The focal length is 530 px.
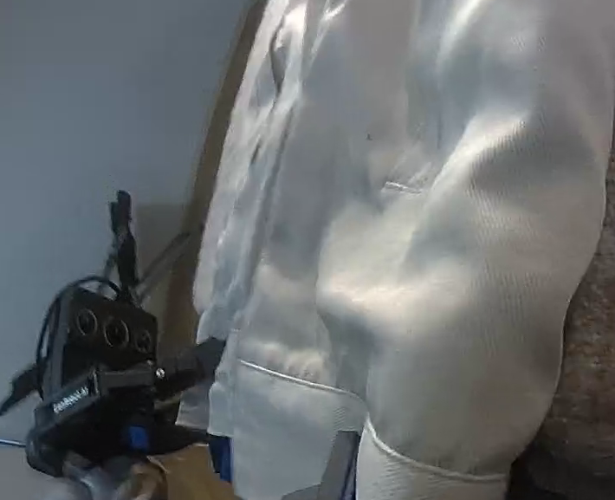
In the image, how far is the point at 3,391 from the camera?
226.5cm

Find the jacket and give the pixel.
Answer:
[458, 94]

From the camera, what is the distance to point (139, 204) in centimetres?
256.4

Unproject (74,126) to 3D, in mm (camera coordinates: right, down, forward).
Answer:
(-1137, -599, 2364)

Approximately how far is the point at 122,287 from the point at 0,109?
1.10 metres

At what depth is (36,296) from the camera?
2342 millimetres

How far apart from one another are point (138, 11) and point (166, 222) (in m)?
1.07

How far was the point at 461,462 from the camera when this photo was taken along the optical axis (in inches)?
3.34

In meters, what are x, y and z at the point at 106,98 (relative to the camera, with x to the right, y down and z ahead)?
(-0.992, -0.738, 2.412)

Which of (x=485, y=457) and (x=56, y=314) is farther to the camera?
(x=56, y=314)

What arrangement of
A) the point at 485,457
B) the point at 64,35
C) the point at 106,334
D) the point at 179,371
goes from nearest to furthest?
the point at 485,457 < the point at 179,371 < the point at 106,334 < the point at 64,35

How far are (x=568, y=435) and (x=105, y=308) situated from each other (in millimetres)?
319

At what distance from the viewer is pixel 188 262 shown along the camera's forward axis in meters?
2.21

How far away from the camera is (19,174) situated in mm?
2271

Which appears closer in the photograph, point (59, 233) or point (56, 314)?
point (56, 314)

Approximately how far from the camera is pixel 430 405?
0.09 m

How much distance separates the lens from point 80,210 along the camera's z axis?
2.42 m
